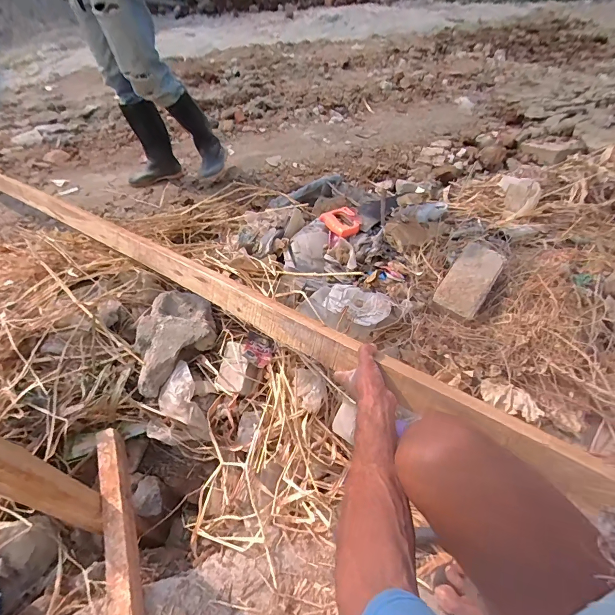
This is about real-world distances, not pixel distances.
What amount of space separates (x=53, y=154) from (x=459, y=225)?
2057mm

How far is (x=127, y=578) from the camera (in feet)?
2.01

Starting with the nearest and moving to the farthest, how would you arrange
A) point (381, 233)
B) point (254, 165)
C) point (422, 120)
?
point (381, 233) < point (254, 165) < point (422, 120)

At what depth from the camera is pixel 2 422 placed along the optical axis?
0.74 metres

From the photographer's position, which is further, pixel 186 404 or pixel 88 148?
pixel 88 148

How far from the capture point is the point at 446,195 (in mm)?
1451

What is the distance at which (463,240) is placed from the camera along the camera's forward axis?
1.06m

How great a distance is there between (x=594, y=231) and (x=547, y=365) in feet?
2.04

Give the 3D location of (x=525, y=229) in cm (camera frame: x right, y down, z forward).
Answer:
(67.7, -24.3, 111.0)

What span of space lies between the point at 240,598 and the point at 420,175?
1.62 m

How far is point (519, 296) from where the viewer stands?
921 millimetres

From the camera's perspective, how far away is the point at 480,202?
4.334ft

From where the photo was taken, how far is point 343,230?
1054 millimetres

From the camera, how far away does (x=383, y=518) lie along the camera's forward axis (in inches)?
14.25

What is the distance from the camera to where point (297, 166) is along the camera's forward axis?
1.74 metres

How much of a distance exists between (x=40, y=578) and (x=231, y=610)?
41.3 centimetres

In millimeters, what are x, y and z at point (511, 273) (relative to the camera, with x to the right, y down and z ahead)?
(557, -92, 976)

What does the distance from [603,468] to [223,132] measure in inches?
85.67

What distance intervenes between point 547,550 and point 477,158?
6.871 feet

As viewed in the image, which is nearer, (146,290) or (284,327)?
(284,327)

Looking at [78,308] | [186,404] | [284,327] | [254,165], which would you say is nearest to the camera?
[284,327]

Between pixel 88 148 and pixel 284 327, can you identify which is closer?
pixel 284 327

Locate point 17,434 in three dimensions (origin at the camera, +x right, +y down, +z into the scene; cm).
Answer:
(-61.4, 26.9, 75.7)
